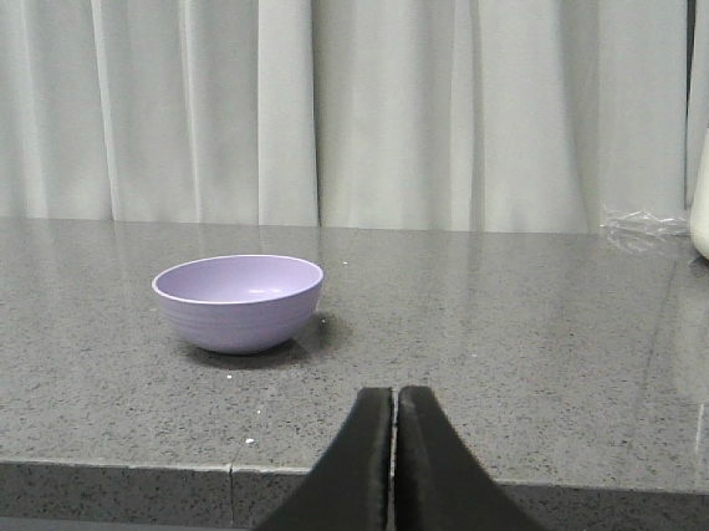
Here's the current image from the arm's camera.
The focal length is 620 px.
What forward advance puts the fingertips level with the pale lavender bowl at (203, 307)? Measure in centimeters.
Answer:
About 30.6 centimeters
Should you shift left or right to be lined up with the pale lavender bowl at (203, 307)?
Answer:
Left
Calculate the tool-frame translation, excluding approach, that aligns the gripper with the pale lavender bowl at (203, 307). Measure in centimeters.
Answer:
Left 13.5 centimeters, down 10.7 centimeters
